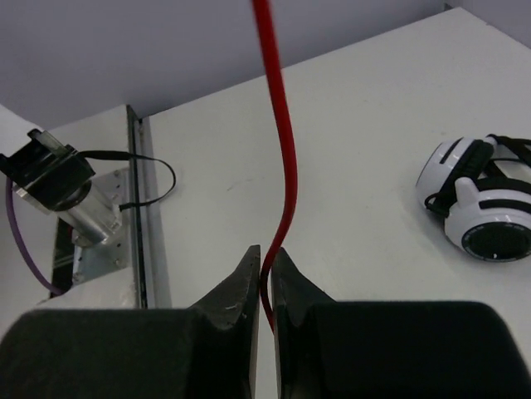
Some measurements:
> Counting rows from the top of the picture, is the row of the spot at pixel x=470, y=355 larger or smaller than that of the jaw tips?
larger
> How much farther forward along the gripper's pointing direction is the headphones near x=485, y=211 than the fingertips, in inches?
around 4.9 inches
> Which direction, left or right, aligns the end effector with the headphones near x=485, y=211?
right
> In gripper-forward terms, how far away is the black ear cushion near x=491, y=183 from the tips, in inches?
around 5.8 inches
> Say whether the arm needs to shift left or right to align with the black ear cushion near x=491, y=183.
right
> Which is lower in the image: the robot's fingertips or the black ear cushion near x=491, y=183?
the robot's fingertips
